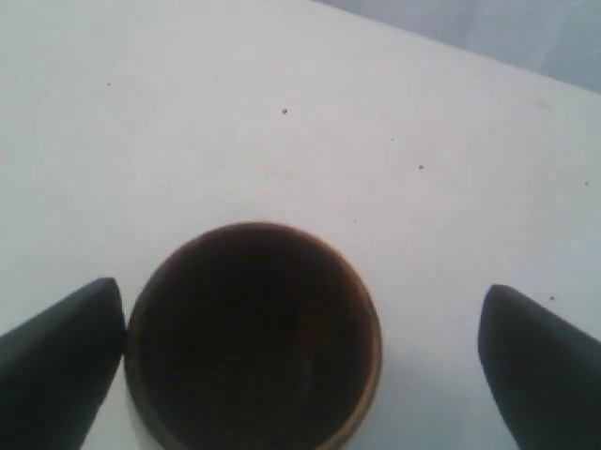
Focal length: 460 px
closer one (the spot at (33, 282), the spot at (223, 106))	The spot at (33, 282).
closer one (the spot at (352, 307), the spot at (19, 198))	The spot at (352, 307).
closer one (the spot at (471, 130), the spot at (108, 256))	The spot at (108, 256).
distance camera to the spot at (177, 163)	25 cm.
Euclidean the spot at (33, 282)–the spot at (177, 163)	9 cm.
